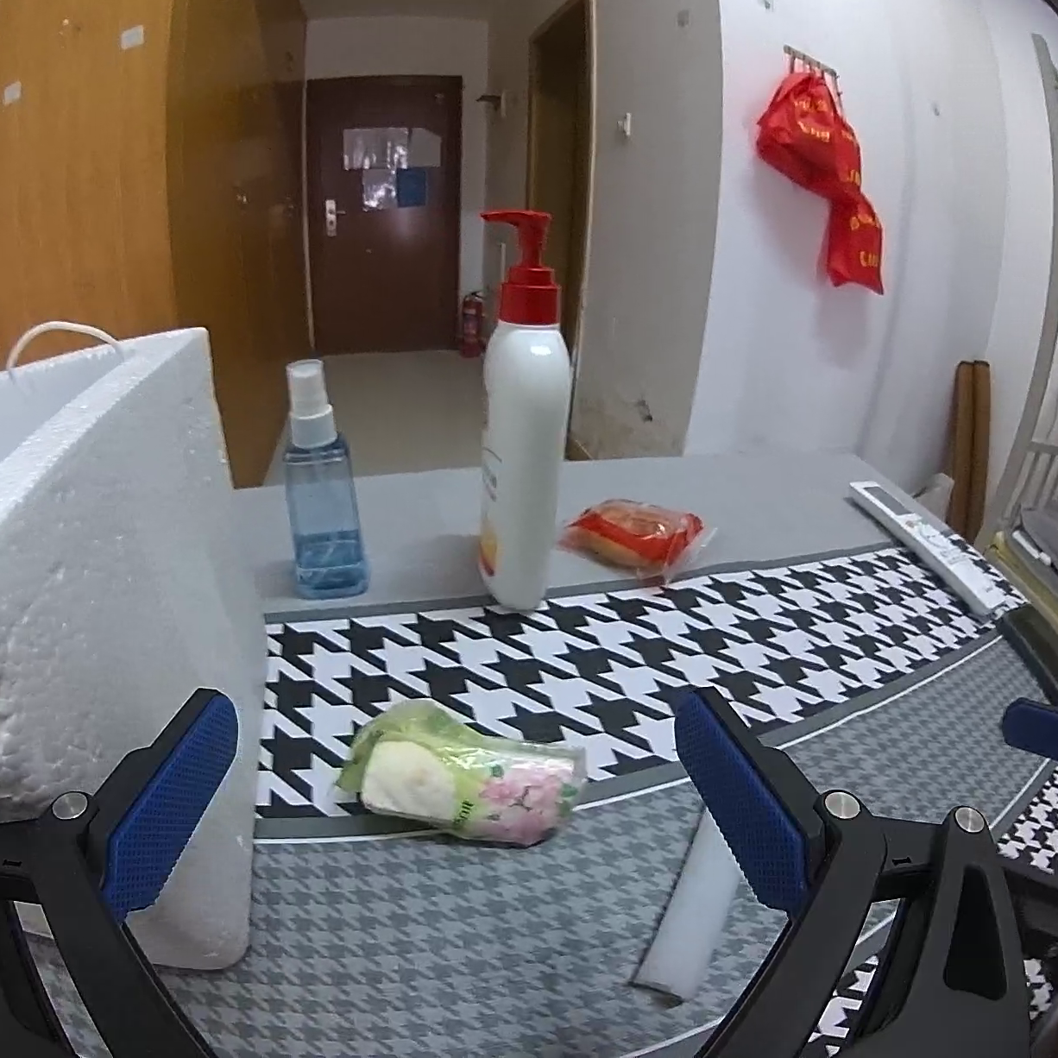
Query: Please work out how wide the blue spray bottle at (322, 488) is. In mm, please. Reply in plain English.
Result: A gripper closing on the blue spray bottle at (322, 488) needs an opening of about 35 millimeters.
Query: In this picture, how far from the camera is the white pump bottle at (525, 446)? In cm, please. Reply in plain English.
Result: Seen from the camera, the white pump bottle at (525, 446) lies at a depth of 23 centimeters.
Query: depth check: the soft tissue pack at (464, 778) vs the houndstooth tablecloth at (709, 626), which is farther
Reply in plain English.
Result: Seen from the camera, of the soft tissue pack at (464, 778) and the houndstooth tablecloth at (709, 626) the further one is the houndstooth tablecloth.
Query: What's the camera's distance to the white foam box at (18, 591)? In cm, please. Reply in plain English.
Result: The distance from the camera to the white foam box at (18, 591) is 6 centimeters.
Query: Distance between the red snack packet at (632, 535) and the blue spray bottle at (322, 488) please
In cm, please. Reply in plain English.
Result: Between the red snack packet at (632, 535) and the blue spray bottle at (322, 488), the distance is 18 centimeters.
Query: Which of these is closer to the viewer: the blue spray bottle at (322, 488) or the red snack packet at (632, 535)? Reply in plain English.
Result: In the depth comparison of the blue spray bottle at (322, 488) and the red snack packet at (632, 535), the closer one is the blue spray bottle.
